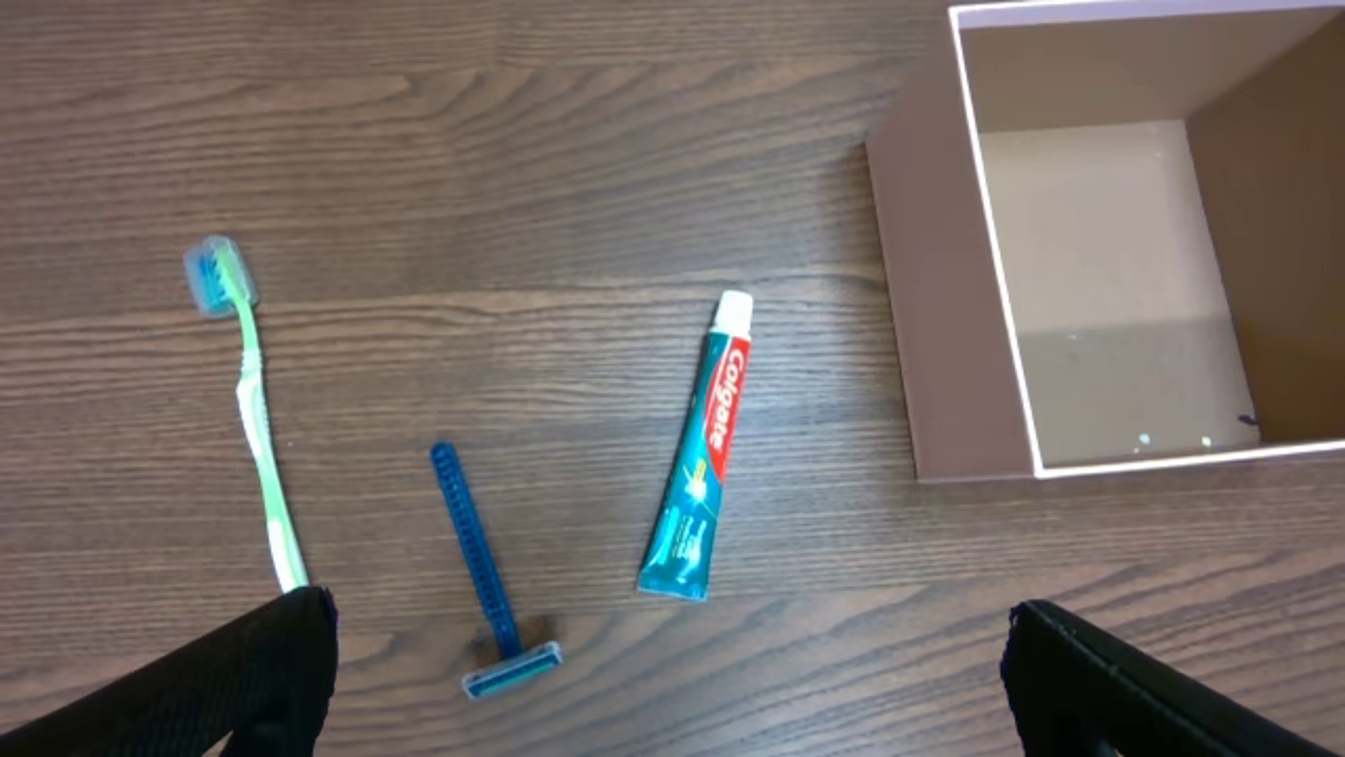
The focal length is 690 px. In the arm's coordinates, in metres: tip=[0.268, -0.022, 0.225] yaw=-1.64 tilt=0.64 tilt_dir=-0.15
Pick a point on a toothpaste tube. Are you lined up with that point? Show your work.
Toothpaste tube: at (675, 575)
Going straight down, the gripper lands at: (643, 542)
Offset right in the picture ≈ 0.015 m
Offset up in the picture ≈ -0.014 m
Picture right, in the arm's axes = (cos(yaw), sin(yaw)) = (cos(-1.64), sin(-1.64)) = (-0.069, -0.998)
Picture up, in the arm's axes = (-sin(yaw), cos(yaw)) = (0.998, -0.069)
Move = offset right × picture right + offset up × picture up = 0.015 × (-0.069, -0.998) + (-0.014) × (0.998, -0.069) = (-0.015, -0.014) m
Goal = tip + move = (0.268, -0.022) + (-0.015, -0.014) = (0.253, -0.036) m
Length of the move = √((-0.015)² + (-0.014)²) = 0.021 m
Lined up (within 0.02 m)? 0.021 ≥ 0.02, so no
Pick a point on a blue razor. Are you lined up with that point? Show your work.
Blue razor: at (520, 665)
Going straight down, the gripper lands at: (643, 542)
Offset right in the picture ≈ -0.054 m
Offset up in the picture ≈ -0.052 m
Picture right, in the arm's axes = (cos(yaw), sin(yaw)) = (cos(-1.64), sin(-1.64)) = (-0.069, -0.998)
Picture up, in the arm's axes = (-sin(yaw), cos(yaw)) = (0.998, -0.069)
Move = offset right × picture right + offset up × picture up = -0.054 × (-0.069, -0.998) + (-0.052) × (0.998, -0.069) = (-0.048, 0.057) m
Goal = tip + move = (0.268, -0.022) + (-0.048, 0.057) = (0.220, 0.035) m
Length of the move = √((-0.048)² + 0.057²) = 0.075 m
Lined up (within 0.02 m)? 0.075 ≥ 0.02, so no
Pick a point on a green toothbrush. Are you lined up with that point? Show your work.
Green toothbrush: at (217, 272)
Going straight down, the gripper lands at: (643, 542)
Offset right in the picture ≈ -0.206 m
Offset up in the picture ≈ 0.125 m
Picture right, in the arm's axes = (cos(yaw), sin(yaw)) = (cos(-1.64), sin(-1.64)) = (-0.069, -0.998)
Picture up, in the arm's axes = (-sin(yaw), cos(yaw)) = (0.998, -0.069)
Move = offset right × picture right + offset up × picture up = -0.206 × (-0.069, -0.998) + 0.125 × (0.998, -0.069) = (0.139, 0.197) m
Goal = tip + move = (0.268, -0.022) + (0.139, 0.197) = (0.407, 0.175) m
Length of the move = √(0.139² + 0.197²) = 0.241 m
Lined up (within 0.02 m)? 0.241 ≥ 0.02, so no
